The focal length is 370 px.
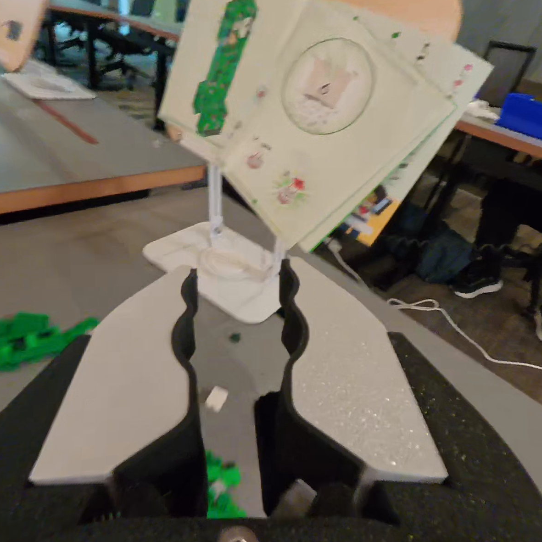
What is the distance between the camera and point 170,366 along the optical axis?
0.081 m

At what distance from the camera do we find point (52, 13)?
12.073ft

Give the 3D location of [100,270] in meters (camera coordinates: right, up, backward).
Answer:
(-0.240, -0.004, -0.496)

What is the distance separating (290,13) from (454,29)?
0.169 metres

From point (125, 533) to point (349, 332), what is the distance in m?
0.065

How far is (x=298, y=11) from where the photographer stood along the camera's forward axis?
1.333 feet

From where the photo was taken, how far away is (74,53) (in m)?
4.331

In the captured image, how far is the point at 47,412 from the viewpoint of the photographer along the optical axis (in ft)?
0.223

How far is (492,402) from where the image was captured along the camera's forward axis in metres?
0.468

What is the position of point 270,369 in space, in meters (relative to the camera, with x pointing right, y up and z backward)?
(-0.004, -0.119, -0.425)

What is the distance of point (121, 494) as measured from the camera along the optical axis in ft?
0.192

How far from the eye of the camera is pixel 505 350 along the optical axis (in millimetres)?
1783

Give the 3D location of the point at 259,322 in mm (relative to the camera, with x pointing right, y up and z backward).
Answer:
(-20, -72, -482)

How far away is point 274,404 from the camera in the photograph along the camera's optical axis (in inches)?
15.01
